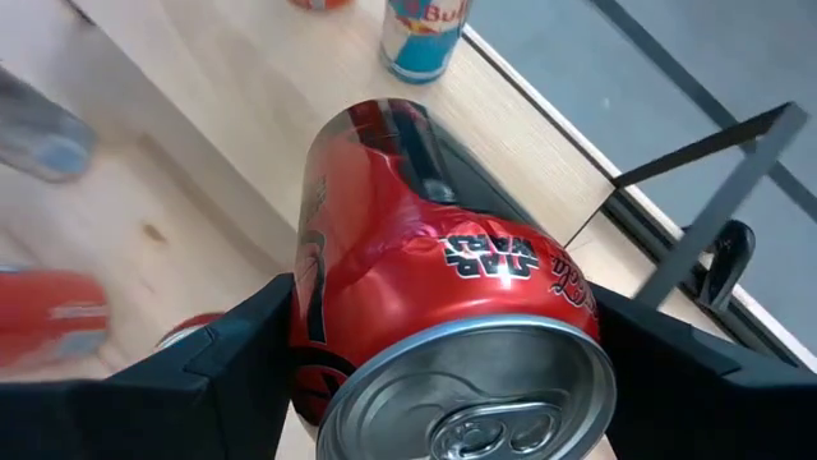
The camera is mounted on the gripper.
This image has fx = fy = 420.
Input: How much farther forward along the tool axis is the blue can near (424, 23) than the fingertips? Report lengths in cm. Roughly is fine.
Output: 17
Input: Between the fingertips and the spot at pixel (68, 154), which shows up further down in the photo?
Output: the fingertips
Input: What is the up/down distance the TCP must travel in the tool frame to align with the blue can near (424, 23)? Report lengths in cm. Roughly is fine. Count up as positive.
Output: 8
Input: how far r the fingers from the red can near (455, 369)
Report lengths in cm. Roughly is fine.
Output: 4
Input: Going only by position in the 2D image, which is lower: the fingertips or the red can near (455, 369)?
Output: the red can near (455, 369)
